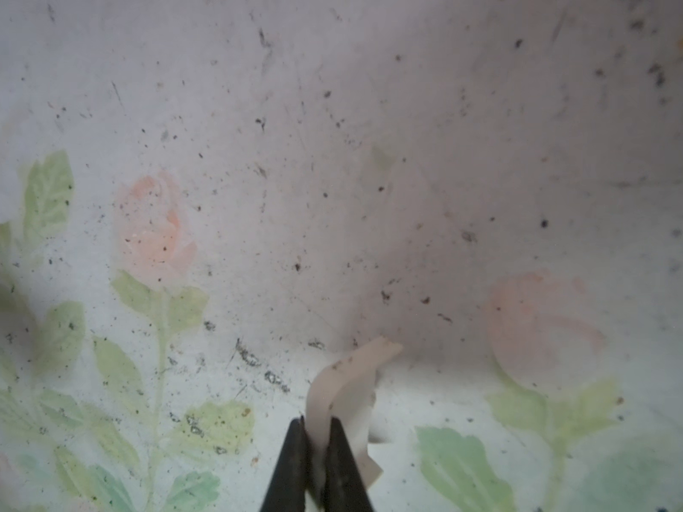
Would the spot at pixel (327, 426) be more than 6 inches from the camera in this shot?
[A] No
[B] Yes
A
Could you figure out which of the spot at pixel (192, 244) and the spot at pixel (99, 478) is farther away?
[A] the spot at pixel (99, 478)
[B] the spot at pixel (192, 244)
A
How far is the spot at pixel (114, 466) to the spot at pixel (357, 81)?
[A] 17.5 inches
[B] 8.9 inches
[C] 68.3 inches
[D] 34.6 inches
B
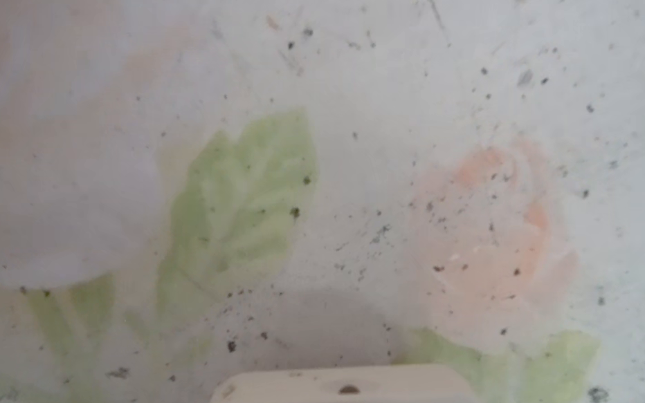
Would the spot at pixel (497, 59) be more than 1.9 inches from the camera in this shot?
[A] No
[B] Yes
B
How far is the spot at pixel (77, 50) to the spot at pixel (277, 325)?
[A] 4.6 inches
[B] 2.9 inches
B
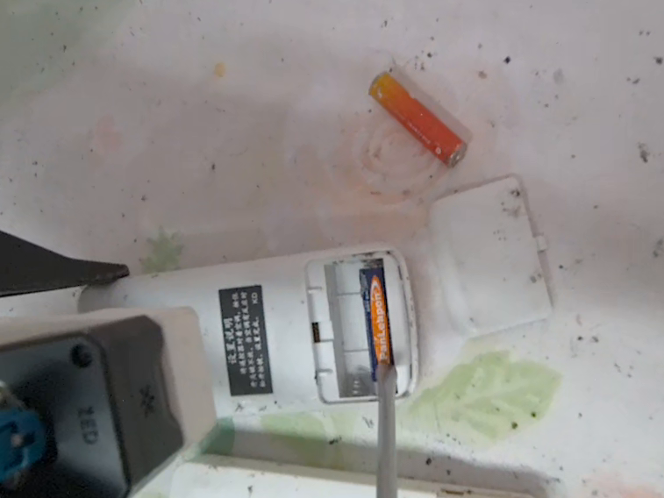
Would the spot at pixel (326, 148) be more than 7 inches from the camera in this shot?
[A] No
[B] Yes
B
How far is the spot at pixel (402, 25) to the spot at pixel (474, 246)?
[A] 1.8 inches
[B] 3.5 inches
B
